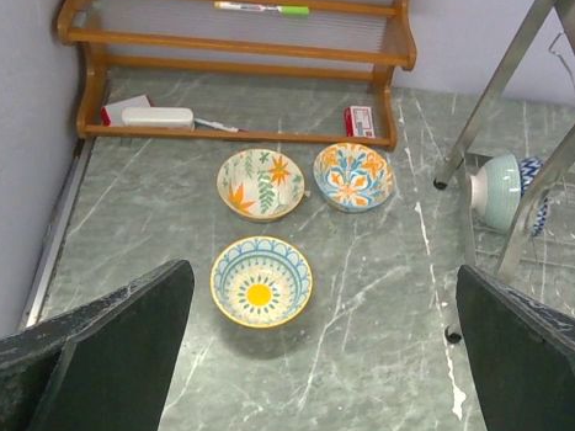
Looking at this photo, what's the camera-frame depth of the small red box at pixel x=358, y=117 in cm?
Close to 81.2 centimetres.
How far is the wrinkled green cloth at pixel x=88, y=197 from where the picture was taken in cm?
I don't see any wrinkled green cloth in this image.
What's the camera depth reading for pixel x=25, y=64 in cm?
Somewhere near 58.0 centimetres.
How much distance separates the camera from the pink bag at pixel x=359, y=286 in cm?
I can't answer that: there isn't a pink bag in the photo.
